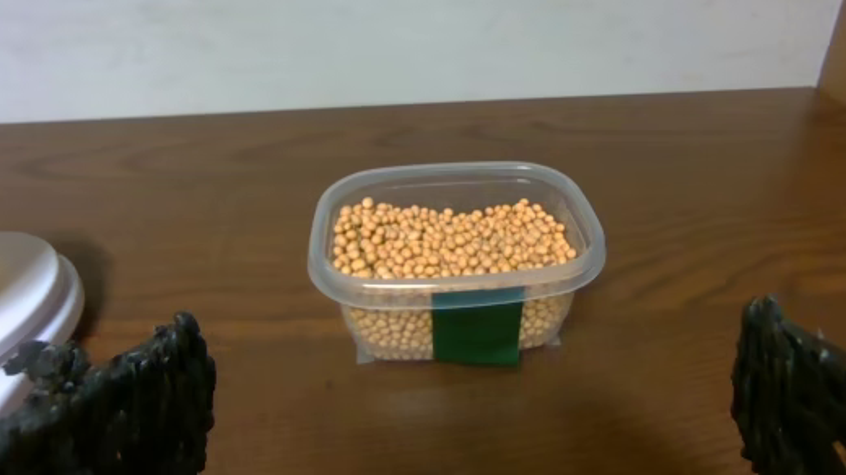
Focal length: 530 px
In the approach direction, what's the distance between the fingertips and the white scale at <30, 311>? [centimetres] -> About 15.5 centimetres
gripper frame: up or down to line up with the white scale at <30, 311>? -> Down
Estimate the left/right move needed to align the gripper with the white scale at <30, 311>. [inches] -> 9.2 inches to the left
